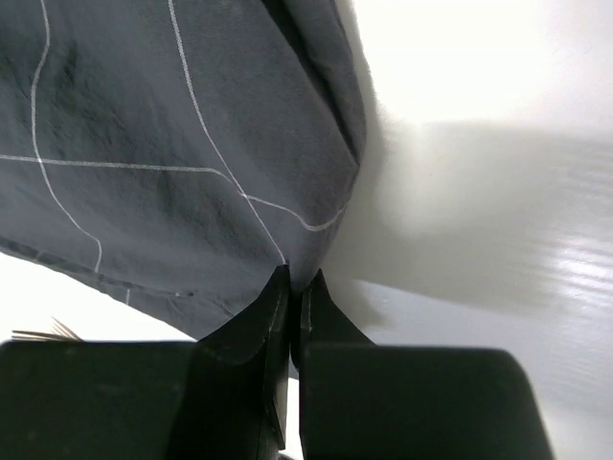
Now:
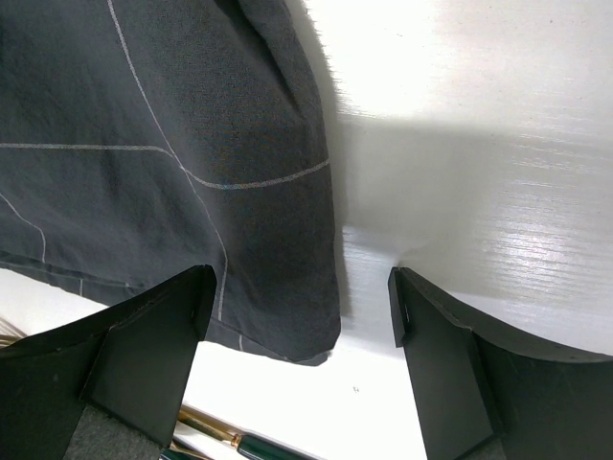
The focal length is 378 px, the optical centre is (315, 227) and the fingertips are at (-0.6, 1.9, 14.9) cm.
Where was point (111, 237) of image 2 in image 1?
[164, 252]
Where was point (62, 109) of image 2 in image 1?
[124, 129]
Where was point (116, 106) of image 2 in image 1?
[176, 128]
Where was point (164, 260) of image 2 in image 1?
[216, 276]
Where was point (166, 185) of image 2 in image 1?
[222, 207]
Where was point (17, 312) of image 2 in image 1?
[70, 315]
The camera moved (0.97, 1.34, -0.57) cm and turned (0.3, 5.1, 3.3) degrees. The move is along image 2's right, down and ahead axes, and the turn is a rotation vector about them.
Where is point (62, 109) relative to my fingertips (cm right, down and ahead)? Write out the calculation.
Match in image 1: (124, 129)
Lens distortion: small
With the camera's turn undone = (124, 129) rotated by (-0.3, -5.1, -3.3) degrees = (74, 139)
Parallax in y = 139 - 109 = 30 px
Pixels from centre = 139 - 227 = -88 px
Depth = (focal length · move down - pixels from centre · move ahead) / parallax = (378 · 1.34 - (-88) · (-0.57)) / 30 = (506.52 - 50.16) / 30 = 456.36 / 30 = 15.2 cm
Right of the camera = (x - centre x) · depth / focal length = (62 - 315) · 15.2 / 378 = -10.2 cm
Down from the camera = (y - centre y) · depth / focal length = (109 - 227) · 15.2 / 378 = -4.7 cm
From the fingertips = (right, down, depth) - fingertips = (-10.2, -4.7, 15.2) - (-0.6, 1.9, 14.9) = (-9.6, -6.6, 0.3) cm
If I closed now, would that point be between the fingertips? no
